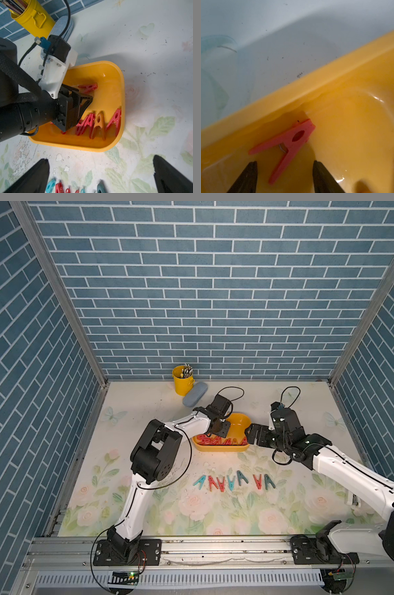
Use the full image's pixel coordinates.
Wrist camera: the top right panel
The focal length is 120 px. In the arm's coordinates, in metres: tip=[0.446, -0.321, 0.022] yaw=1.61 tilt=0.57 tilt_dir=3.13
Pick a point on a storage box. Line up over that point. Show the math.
Storage box: at (374, 103)
Where the gripper would land: (285, 162)
Gap right in the picture ≈ 0.078 m
Gap up in the picture ≈ 0.045 m
Picture right, in the arm's axes = (cos(yaw), sin(yaw)) = (cos(1.61), sin(1.61)) = (-0.039, 0.999)
Picture up, in the arm's axes = (-sin(yaw), cos(yaw)) = (-0.999, -0.039)
Move = gap right × picture right + gap up × picture up = 0.078 × (-0.039, 0.999) + 0.045 × (-0.999, -0.039) = (-0.048, 0.076) m
New position = tip + move = (0.446, -0.321) + (-0.048, 0.076) = (0.398, -0.245) m
Length of the move = √((-0.048)² + 0.076²) = 0.090 m
Lined up already (within 0.02 m)? 0.090 ≥ 0.02, so no
